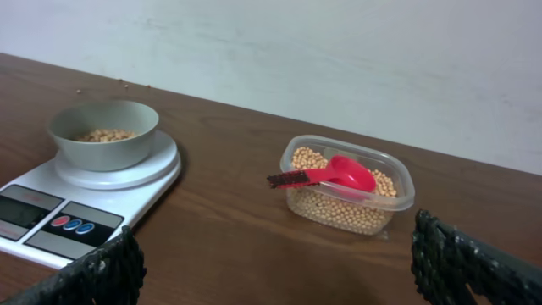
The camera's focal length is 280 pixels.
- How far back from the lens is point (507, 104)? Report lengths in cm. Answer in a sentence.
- The camera is separated from point (507, 104) by 51.1 cm.
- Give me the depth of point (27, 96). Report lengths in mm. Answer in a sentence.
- From where the picture was taken, point (27, 96) is about 535 mm away.
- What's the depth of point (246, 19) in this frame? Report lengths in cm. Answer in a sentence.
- The range from the camera to point (246, 19) is 54.7 cm.
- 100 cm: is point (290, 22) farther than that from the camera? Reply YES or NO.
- NO
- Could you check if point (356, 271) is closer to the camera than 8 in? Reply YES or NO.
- NO
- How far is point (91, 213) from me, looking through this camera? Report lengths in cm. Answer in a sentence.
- Relative to the camera, point (91, 213) sits at a depth of 28.4 cm.
